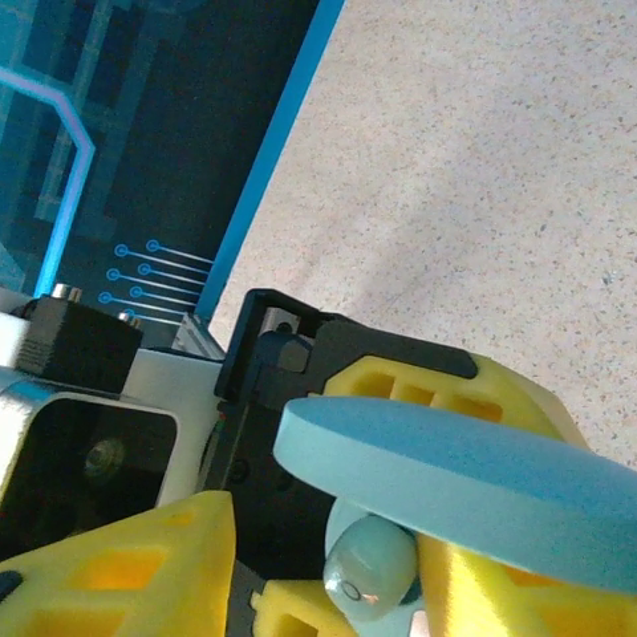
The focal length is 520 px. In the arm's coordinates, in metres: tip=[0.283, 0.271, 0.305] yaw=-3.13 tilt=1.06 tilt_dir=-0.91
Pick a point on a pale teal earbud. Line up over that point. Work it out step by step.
Pale teal earbud: at (370, 567)
Going straight down, the gripper lands at: (351, 515)
Offset right in the picture ≈ 0.005 m
Offset up in the picture ≈ -0.009 m
Picture right, in the arm's axes = (cos(yaw), sin(yaw)) = (cos(-3.13), sin(-3.13)) = (-1.000, -0.012)
Picture up, in the arm's axes = (-sin(yaw), cos(yaw)) = (0.012, -1.000)
Move = offset right * picture right + offset up * picture up = 0.005 * (-1.000, -0.012) + (-0.009) * (0.012, -1.000) = (-0.005, 0.009) m
Target = tip + move = (0.283, 0.271) + (-0.005, 0.009) = (0.278, 0.280) m
Length of the move = sqrt((-0.005)^2 + 0.009^2) = 0.010 m
Lined up already (within 0.02 m)? 0.010 < 0.02, so yes
